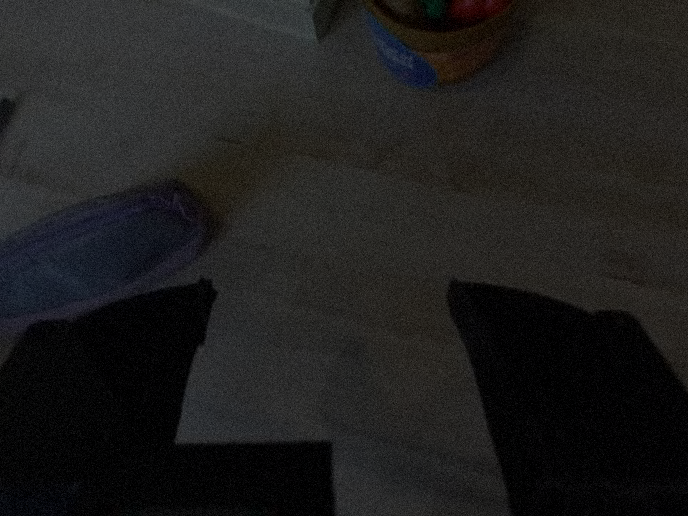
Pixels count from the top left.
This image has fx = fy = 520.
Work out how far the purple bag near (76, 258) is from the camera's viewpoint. Around 42.6 cm.
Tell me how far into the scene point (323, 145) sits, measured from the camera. Depth: 49.9 cm.
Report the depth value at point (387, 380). 44.6 cm from the camera.
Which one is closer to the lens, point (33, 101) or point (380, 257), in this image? Looks like point (380, 257).
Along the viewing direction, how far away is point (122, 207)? It's roughly 42.0 cm from the lens.
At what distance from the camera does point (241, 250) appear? About 48.3 cm.
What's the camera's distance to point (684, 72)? 48.4 cm or so.
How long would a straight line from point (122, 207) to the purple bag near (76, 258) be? About 5.9 cm, straight-line.
